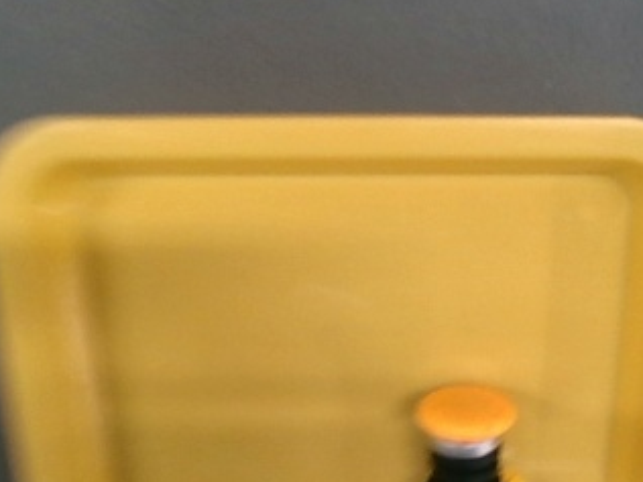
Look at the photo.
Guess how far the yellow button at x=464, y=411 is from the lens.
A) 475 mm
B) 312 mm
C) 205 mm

B

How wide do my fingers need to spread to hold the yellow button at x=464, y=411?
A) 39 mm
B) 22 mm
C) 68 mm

A

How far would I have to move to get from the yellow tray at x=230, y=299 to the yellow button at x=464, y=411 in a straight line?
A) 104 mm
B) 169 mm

A

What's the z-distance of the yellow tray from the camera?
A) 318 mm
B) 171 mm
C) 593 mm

A

